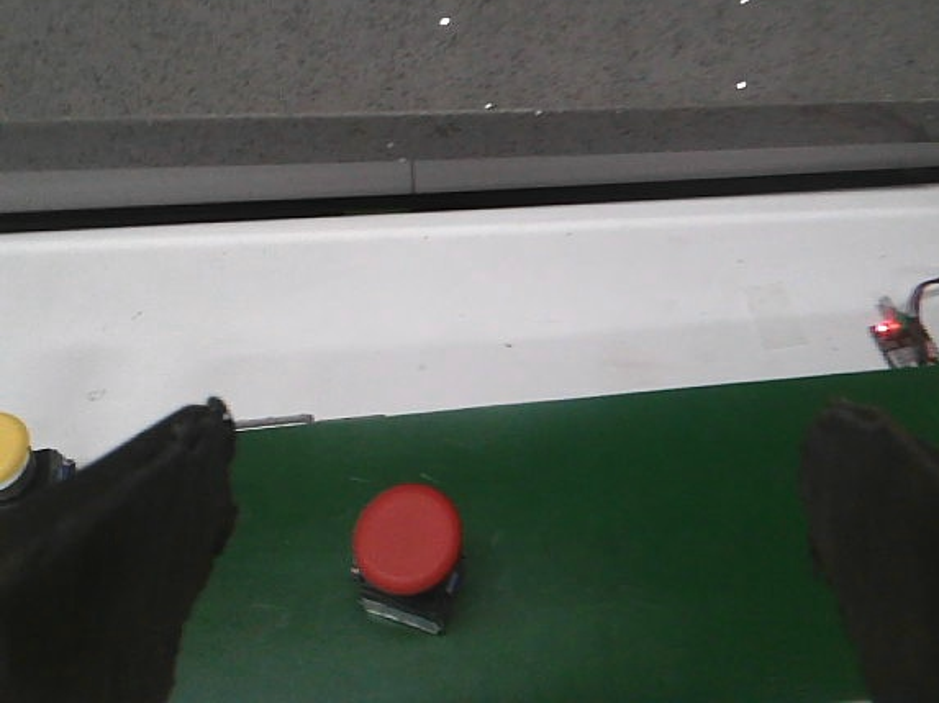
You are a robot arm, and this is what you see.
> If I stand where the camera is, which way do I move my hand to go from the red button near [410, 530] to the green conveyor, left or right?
Right
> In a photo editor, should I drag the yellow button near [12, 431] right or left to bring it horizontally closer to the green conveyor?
Right
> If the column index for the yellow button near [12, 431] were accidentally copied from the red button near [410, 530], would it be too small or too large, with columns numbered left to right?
Too large
